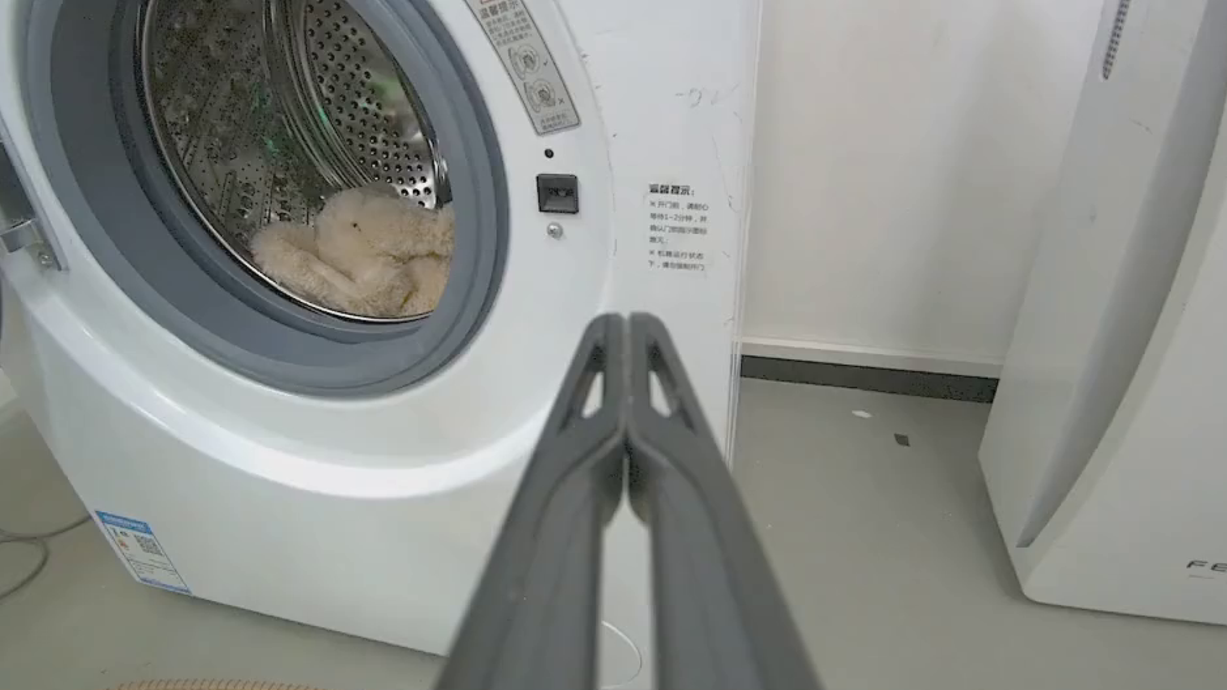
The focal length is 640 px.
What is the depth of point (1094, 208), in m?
0.537
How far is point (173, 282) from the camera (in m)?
0.493
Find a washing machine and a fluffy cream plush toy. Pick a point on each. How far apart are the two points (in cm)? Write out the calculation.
Washing machine: at (143, 35), depth ≈ 46.4 cm
Fluffy cream plush toy: at (363, 260), depth ≈ 58.6 cm
Offset across the image ≈ 19.9 cm
Depth offset = 58.6 - 46.4 = 12.2 cm
Straight-line distance = √(offset across the image² + depth offset²) = √(19.9² + 12.2²) = 23.3 cm
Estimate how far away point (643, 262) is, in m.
0.345
